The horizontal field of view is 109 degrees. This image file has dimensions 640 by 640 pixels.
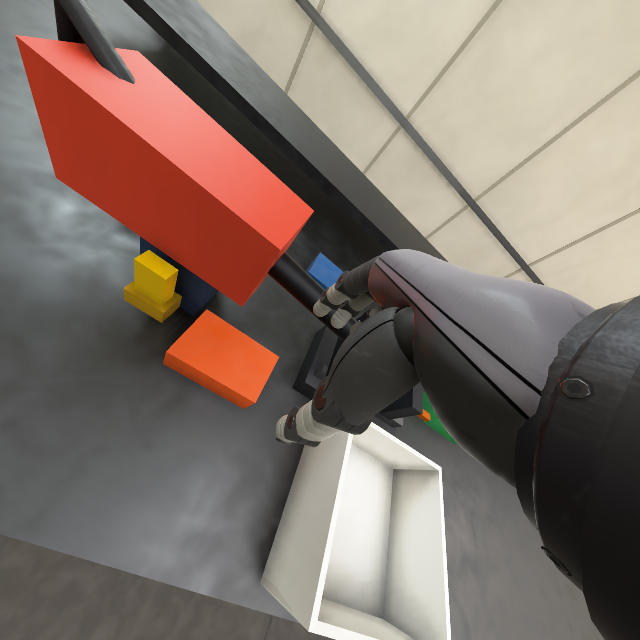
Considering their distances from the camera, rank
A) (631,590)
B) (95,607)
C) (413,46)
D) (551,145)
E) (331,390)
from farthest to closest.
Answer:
(551,145) > (413,46) > (95,607) > (331,390) > (631,590)

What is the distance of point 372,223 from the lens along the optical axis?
0.66 metres

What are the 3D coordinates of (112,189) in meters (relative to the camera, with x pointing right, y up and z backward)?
(-0.201, 0.126, -0.219)

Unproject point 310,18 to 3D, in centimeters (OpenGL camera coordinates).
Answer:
(-5.1, 162.3, -121.7)

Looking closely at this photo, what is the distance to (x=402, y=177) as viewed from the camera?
1595mm

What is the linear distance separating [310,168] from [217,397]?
1.967ft

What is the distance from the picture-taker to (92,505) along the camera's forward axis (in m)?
0.23

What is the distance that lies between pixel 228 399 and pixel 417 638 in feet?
1.24

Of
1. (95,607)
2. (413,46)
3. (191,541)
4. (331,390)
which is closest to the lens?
(331,390)

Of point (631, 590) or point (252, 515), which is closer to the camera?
point (631, 590)

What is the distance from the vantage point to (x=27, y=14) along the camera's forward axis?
0.44m

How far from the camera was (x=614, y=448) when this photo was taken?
0.03 m

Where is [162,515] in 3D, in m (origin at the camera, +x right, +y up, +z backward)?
(-0.175, -0.217, -0.251)

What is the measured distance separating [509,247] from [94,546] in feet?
7.61

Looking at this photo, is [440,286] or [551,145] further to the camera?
[551,145]

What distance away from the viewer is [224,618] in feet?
2.64

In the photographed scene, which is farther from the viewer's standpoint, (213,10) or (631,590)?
(213,10)

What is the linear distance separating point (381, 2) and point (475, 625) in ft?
7.38

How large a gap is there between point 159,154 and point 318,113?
1.80 m

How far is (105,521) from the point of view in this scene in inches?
8.93

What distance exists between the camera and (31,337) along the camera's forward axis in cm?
25.4

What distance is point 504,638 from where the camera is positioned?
1.412 ft

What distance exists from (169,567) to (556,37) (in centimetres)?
217.2
